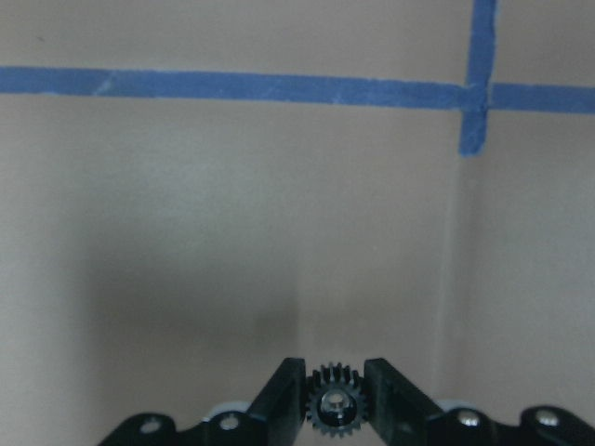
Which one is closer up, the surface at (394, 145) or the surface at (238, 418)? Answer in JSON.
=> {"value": "surface at (238, 418)"}
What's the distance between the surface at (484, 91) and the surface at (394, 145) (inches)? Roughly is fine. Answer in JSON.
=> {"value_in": 2}
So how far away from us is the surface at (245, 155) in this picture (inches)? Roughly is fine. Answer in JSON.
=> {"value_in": 8}
